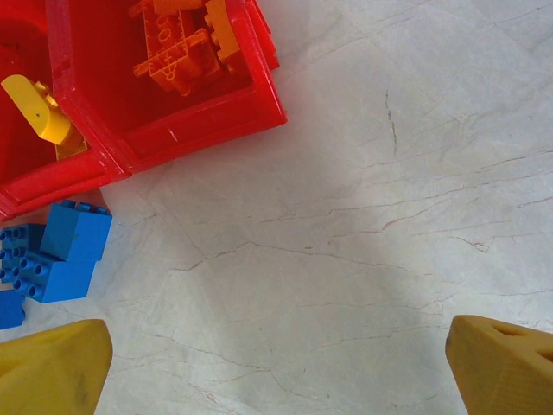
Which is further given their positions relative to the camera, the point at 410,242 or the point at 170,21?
the point at 170,21

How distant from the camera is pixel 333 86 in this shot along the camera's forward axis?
235 millimetres

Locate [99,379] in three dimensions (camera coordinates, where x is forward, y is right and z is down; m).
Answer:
(0.090, -0.046, 0.046)

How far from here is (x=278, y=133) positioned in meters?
0.24

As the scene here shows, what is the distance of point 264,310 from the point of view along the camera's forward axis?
0.23 metres

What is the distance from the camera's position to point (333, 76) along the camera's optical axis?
23.6 centimetres

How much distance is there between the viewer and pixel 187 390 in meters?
0.24

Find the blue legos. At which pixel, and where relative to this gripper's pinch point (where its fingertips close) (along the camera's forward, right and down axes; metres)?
[60,260], offset (0.160, -0.160, 0.004)

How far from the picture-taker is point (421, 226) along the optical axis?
206mm

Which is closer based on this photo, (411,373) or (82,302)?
(411,373)

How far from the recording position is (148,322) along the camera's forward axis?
259mm

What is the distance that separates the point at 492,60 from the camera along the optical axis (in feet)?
0.67

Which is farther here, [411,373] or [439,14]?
[439,14]

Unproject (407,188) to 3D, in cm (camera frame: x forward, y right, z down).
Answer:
(21.2, 8.4, -1.2)

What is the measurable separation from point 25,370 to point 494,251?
0.709ft

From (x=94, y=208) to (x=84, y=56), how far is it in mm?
117

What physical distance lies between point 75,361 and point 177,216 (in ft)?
0.62

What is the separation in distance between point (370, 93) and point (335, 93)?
23mm
